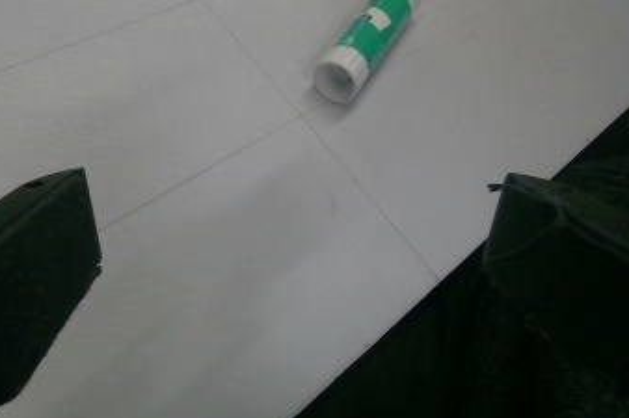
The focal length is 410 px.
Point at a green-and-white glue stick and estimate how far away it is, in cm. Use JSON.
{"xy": [341, 71], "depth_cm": 19.9}
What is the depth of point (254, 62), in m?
0.22
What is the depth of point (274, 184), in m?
0.19
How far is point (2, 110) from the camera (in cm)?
17.8
